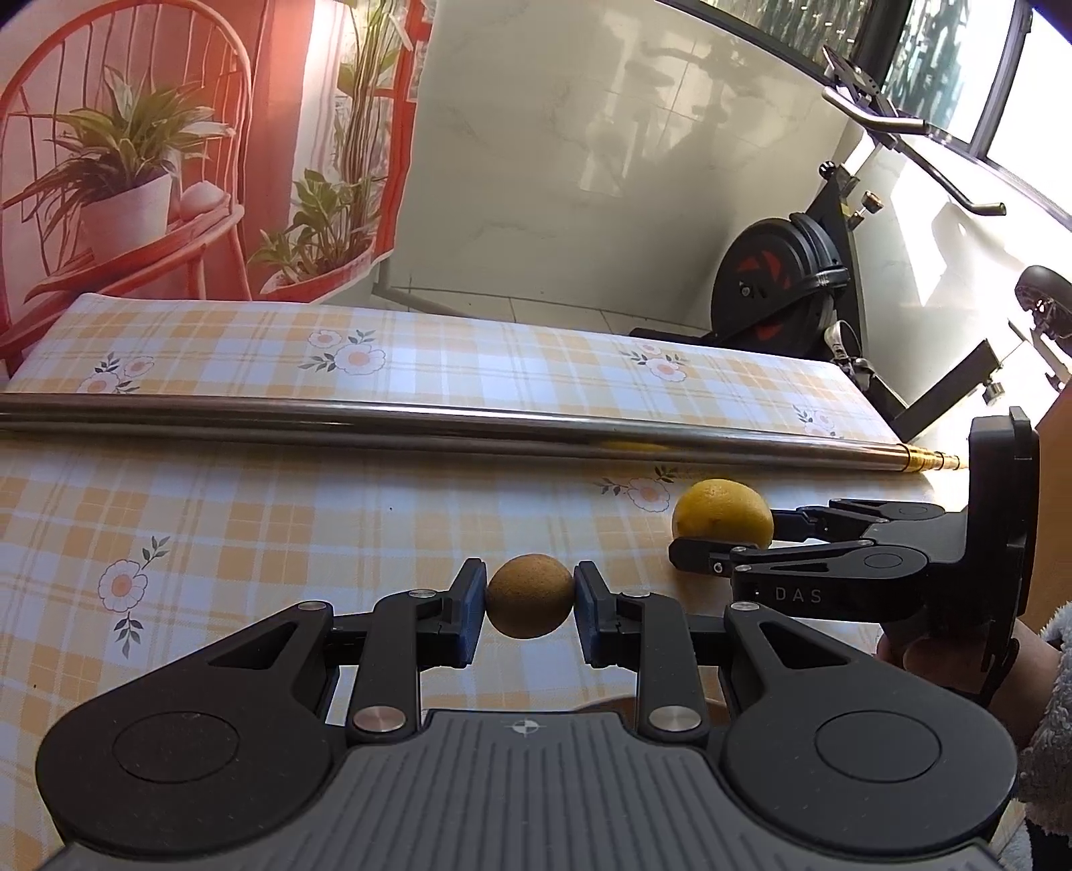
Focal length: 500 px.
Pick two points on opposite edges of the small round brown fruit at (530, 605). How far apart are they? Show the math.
Real span ~ 2.4 cm
Edges: (530, 554), (530, 638)
Span in pixels = 638 - 554 = 84 px
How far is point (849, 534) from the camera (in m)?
0.227
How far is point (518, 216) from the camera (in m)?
1.267
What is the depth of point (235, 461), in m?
0.260
